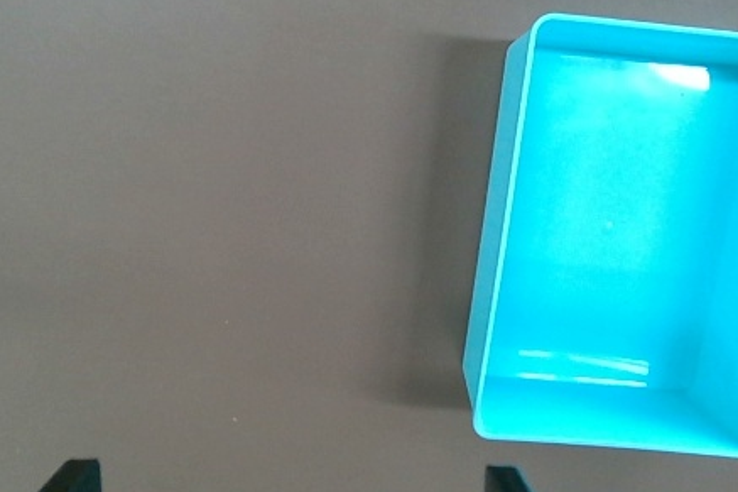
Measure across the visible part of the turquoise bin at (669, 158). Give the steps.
Actual size: about 31.5 cm
Opposite edges: (632, 446), (691, 29)
Size in the image = sqrt((691 - 632)^2 + (446 - 29)^2) = 421 px
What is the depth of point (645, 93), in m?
0.551
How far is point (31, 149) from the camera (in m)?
0.561
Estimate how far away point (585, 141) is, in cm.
55.9
